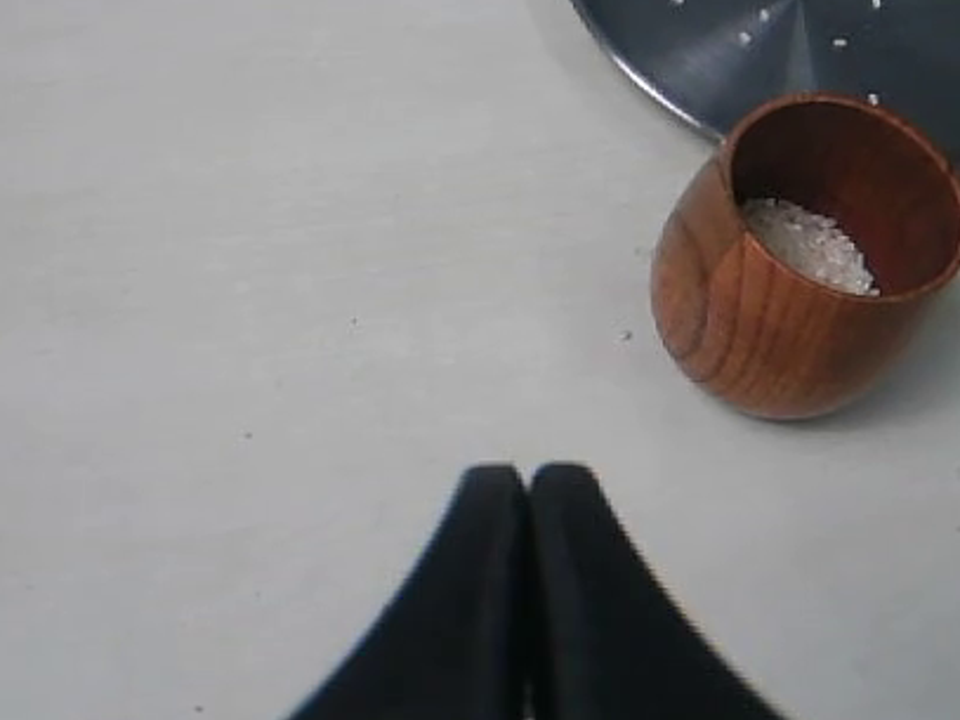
The remaining forward travel before the fingers are even with the bowl located at 786,345 is 170 mm.
In this image, the bowl located at 786,345 sits on the gripper's right.
